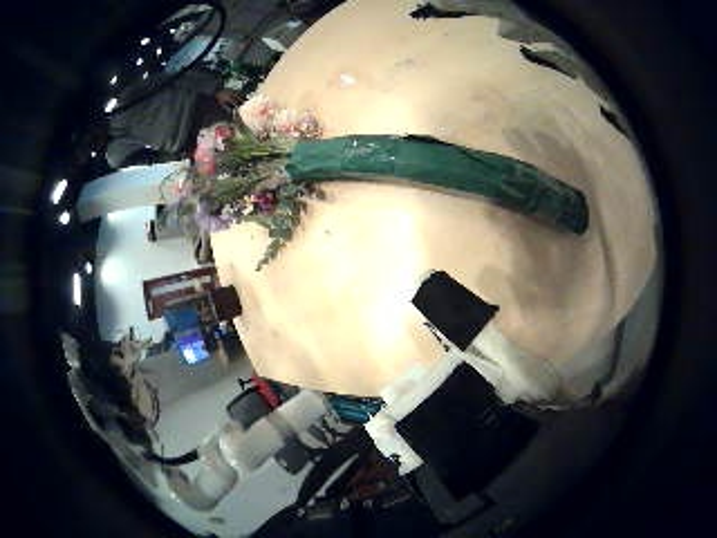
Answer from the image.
Is the distance from the camera to pixel (312, 400) greater than the distance to pixel (238, 270)? Return JSON.
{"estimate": false}
From this vantage point, how far off is pixel (420, 232) (centimeters)? Return JSON.
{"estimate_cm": 14.7}
Distance from camera to pixel (292, 196) minus distance to pixel (411, 249): what is it (centimeters)? Return JSON.
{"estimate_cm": 5.0}
How far is pixel (370, 350) from where the picture was taken (centimeters)? Return JSON.
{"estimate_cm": 20.5}
How far does pixel (507, 240) lie from the point of view of this shot (centimeters)? Return JSON.
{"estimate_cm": 10.4}
